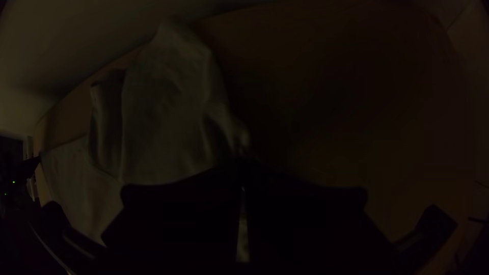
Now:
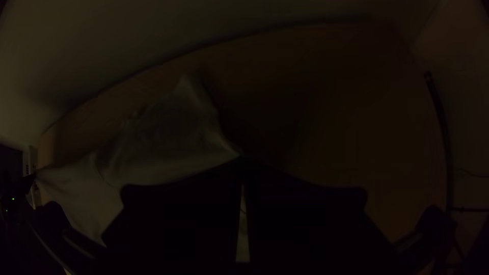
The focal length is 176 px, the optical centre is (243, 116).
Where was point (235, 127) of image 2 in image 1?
[271, 131]
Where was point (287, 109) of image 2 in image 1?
[346, 108]
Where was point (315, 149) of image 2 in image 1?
[377, 167]
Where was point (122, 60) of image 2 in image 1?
[112, 35]
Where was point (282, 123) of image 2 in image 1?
[340, 128]
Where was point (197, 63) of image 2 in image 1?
[211, 33]
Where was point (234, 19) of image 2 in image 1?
out of view
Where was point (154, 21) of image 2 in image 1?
out of view
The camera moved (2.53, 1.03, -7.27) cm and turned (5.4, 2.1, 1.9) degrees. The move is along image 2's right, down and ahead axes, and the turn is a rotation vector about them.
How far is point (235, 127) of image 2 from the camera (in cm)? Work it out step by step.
In image 1: (271, 131)
Lens distortion: small
With the camera's turn undone = (271, 131) rotated by (-5.4, -2.1, -1.9) degrees = (265, 147)
Parallax in x = 265 - 235 = 30 px
Pixels from centre = 265 - 243 = 22 px
Depth = (focal length * move right - pixels from centre * move ahead) / parallax = (176 * 2.53 - 22 * (-7.27)) / 30 = (445.28 - (-159.94)) / 30 = 605.22 / 30 = 20.2 cm
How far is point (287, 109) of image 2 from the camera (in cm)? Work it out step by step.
In image 1: (346, 108)
Lens distortion: too large to triangulate
Depth ≈ 19.4 cm
